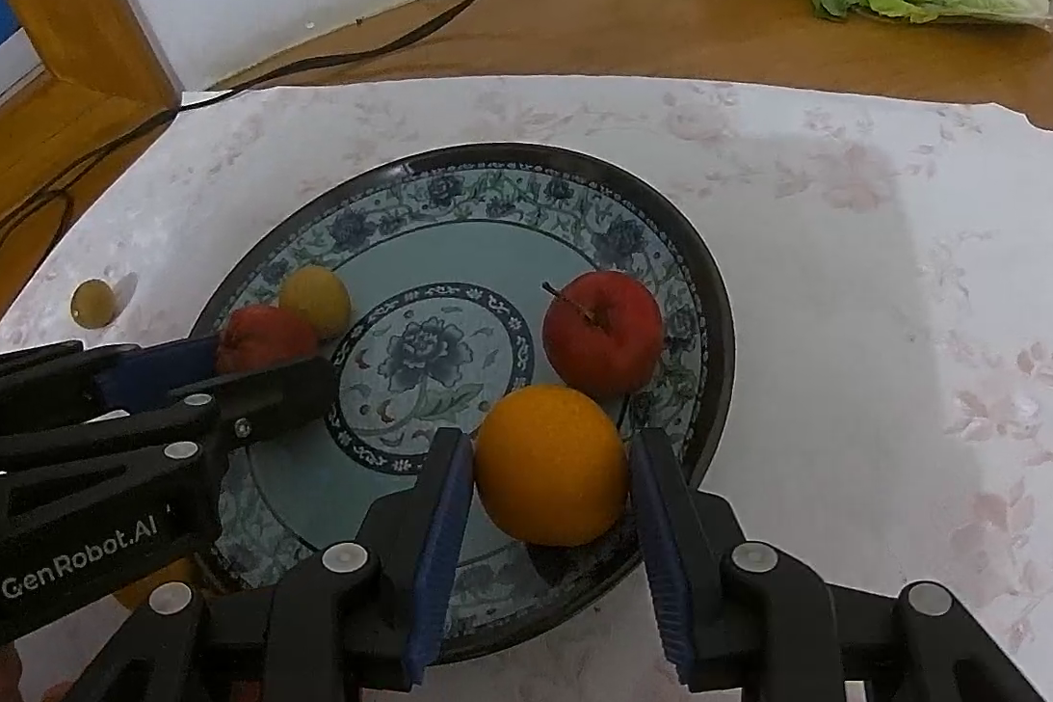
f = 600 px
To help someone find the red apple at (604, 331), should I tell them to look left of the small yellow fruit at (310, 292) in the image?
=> no
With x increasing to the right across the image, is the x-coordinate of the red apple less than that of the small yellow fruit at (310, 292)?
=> no
